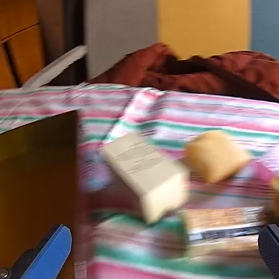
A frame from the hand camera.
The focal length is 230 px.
The pale box located at <147, 174> is approximately 5 cm in width.
Given the chair located at <202, 9> and the pale box located at <147, 174>, the farther one from the lens is the chair.
At its longest, the pale box located at <147, 174> measures roughly 11 cm.
Seen from the camera, the flat packet located at <224, 225> lies at a depth of 21 cm.
